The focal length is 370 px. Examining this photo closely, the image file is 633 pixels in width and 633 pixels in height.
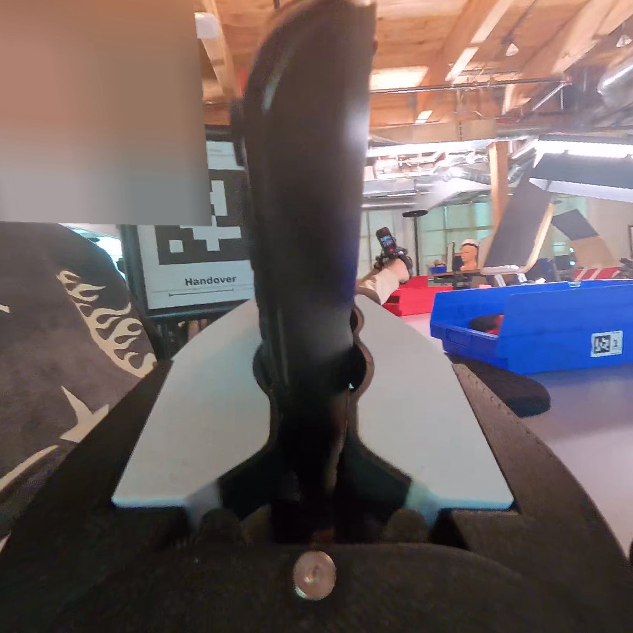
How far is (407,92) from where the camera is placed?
4.188m

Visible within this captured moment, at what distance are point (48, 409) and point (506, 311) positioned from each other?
0.440 m

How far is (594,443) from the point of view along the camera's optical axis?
275mm

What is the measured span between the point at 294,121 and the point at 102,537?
0.070 m

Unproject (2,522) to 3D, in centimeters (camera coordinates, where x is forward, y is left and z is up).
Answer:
(15.5, 13.5, -8.8)

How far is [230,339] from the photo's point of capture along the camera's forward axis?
102 mm

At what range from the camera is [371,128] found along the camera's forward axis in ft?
15.581

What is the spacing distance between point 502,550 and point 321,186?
63 mm

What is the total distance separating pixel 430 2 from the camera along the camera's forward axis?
3530 mm

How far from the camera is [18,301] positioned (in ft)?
0.783

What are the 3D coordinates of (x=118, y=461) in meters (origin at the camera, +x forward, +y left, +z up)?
(0.068, 0.037, -0.027)

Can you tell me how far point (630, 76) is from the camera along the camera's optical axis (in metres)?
3.686

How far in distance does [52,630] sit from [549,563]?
68mm

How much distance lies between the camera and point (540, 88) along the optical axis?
181.66 inches

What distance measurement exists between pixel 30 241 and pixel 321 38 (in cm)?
33.2

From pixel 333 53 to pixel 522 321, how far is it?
0.457 m

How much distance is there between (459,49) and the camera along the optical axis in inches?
150.02

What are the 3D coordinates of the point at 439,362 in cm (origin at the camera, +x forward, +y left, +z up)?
(9.4, -3.1, -1.2)
